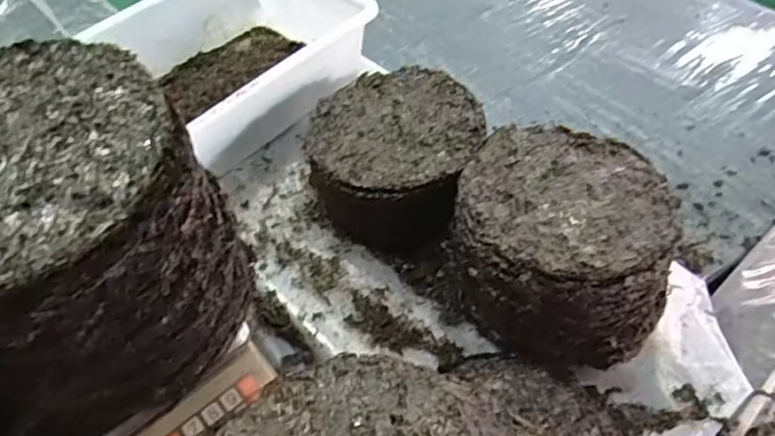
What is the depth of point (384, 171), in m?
0.66
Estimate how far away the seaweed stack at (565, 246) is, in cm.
59.9
